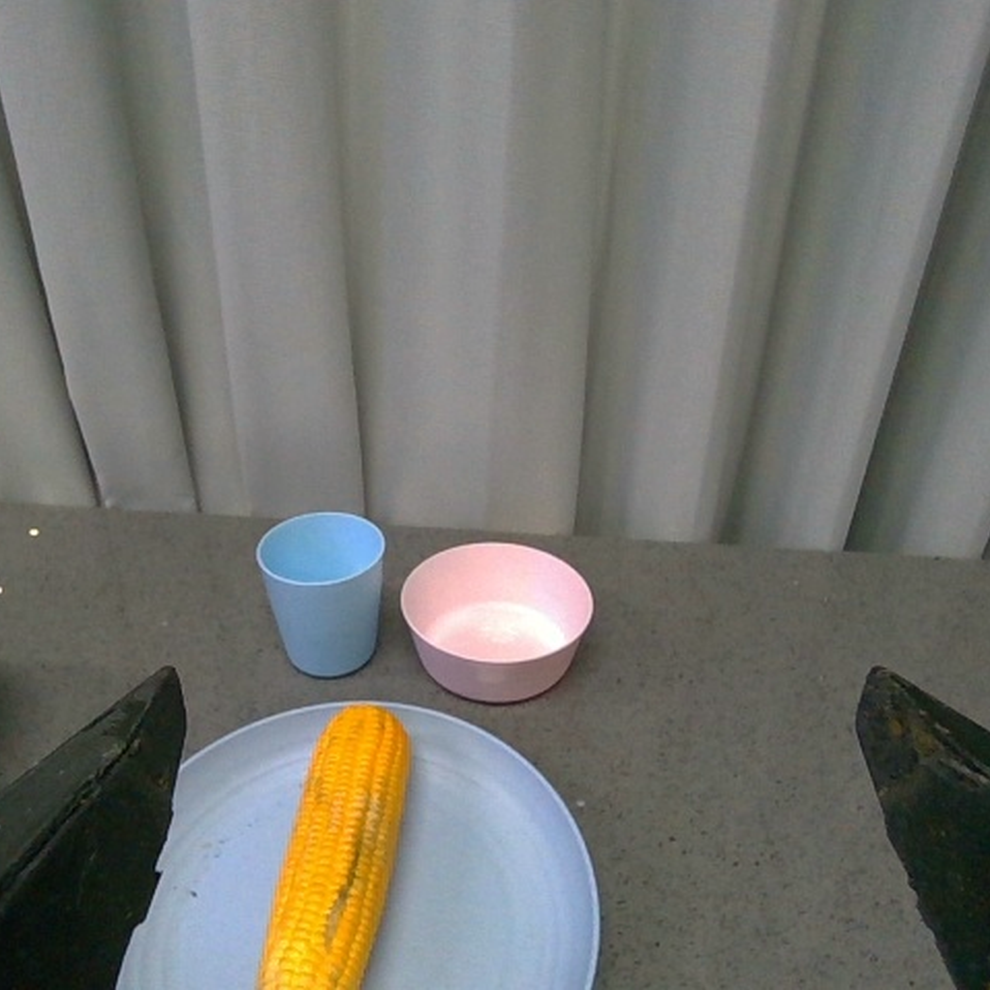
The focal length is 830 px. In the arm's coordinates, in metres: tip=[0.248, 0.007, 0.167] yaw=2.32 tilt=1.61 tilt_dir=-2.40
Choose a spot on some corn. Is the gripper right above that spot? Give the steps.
Corn: pixel (337, 867)
Going straight down, the gripper lands: below the picture
Offset right in the picture ≈ -0.057 m
Offset up in the picture ≈ 0.155 m
Picture right, in the arm's axes = (cos(yaw), sin(yaw)) = (cos(2.32), sin(2.32)) = (-0.681, 0.732)
Picture up, in the arm's axes = (-sin(yaw), cos(yaw)) = (-0.732, -0.681)
Move = offset right × picture right + offset up × picture up = -0.057 × (-0.681, 0.732) + 0.155 × (-0.732, -0.681) = (-0.075, -0.147) m
New position = tip + move = (0.248, 0.007) + (-0.075, -0.147) = (0.173, -0.140) m
Length of the move = √((-0.075)² + (-0.147)²) = 0.165 m
Lined up (within 0.02 m)? 0.165 ≥ 0.02, so no
